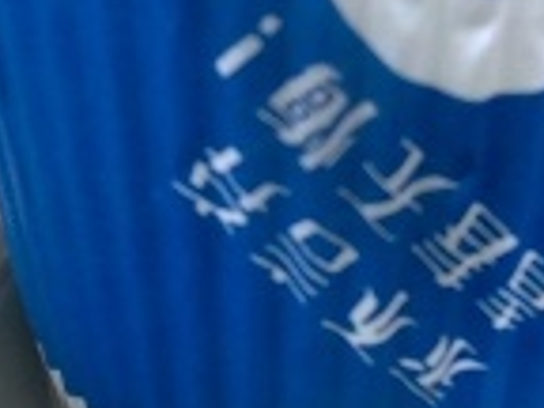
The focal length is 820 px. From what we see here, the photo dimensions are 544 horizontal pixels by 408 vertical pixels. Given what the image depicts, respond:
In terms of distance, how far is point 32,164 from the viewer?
0.058 meters

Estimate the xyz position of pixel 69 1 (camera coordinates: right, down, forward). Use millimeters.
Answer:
(-12, -12, 49)

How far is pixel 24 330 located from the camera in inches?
3.20

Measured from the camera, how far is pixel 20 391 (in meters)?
0.081

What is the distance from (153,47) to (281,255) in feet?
0.052

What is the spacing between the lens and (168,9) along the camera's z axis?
47 mm

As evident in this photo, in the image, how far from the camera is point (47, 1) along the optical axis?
0.050 meters

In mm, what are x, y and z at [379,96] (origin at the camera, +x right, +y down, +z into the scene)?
(6, -6, 49)

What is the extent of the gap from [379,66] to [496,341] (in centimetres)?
2.3

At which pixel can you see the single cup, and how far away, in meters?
(323, 194), 0.052 meters

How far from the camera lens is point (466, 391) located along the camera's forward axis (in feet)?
0.198

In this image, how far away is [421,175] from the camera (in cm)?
5.1

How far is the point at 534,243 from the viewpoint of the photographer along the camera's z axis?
0.181ft
